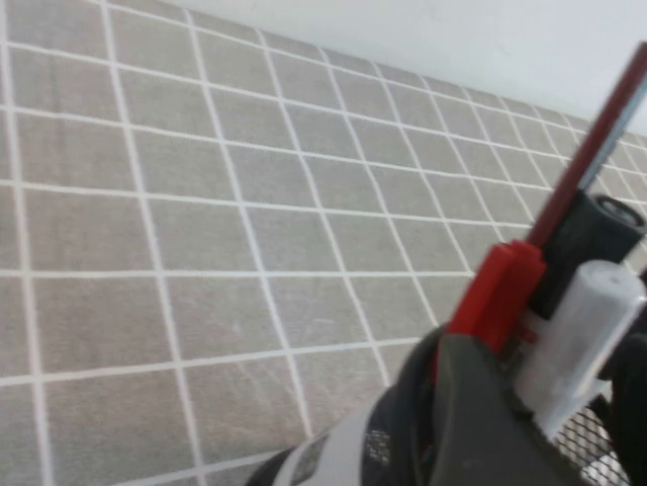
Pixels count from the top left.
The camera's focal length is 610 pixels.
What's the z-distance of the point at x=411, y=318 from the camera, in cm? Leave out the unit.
31.3
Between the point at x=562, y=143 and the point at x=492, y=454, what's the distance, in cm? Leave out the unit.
52.9
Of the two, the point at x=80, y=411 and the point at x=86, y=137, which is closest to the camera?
point at x=80, y=411
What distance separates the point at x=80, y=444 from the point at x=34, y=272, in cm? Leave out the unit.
6.4
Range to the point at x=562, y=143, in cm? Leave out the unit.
54.6
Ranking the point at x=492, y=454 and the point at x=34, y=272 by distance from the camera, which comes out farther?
point at x=34, y=272
